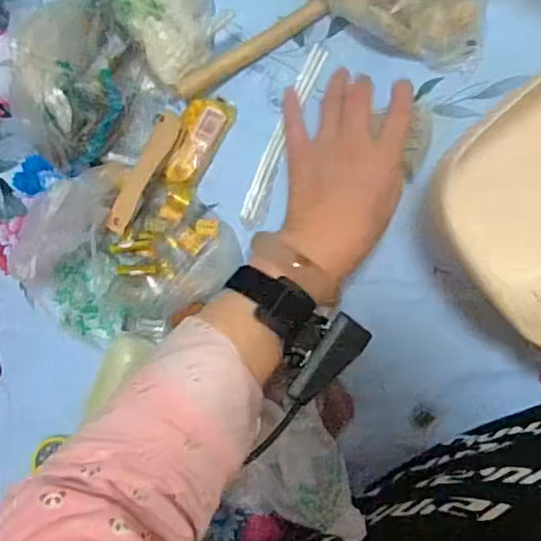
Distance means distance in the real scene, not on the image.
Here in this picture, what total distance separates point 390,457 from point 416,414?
0.043 m

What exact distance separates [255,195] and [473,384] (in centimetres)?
25.6

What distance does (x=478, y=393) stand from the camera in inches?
19.87

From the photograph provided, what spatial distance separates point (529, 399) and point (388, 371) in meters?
0.124

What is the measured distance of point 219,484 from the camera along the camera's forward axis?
361mm

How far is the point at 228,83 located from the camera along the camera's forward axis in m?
0.529

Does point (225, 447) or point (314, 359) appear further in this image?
point (314, 359)

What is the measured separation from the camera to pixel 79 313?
522 mm

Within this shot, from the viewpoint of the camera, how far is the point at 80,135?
50.7 centimetres

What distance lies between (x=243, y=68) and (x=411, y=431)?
36.0 cm

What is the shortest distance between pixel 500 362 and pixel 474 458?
0.308 ft

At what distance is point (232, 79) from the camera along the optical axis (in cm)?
53.0

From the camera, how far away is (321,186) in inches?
16.66

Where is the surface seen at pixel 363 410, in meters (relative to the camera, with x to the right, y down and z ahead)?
(0.081, 0.122, 0.502)

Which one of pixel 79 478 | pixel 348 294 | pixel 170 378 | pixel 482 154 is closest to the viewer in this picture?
pixel 79 478

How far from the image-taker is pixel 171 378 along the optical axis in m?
0.347

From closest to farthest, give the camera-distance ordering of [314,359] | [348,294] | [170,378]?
1. [170,378]
2. [314,359]
3. [348,294]

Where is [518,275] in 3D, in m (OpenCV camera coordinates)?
(0.200, 0.004, 0.462)

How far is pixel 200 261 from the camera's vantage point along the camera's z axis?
518 millimetres

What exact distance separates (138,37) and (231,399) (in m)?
0.332

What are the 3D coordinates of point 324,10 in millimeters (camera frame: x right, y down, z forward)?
(48, -233, 514)

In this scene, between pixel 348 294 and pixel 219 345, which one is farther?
pixel 348 294

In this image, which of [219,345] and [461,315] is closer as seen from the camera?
[219,345]
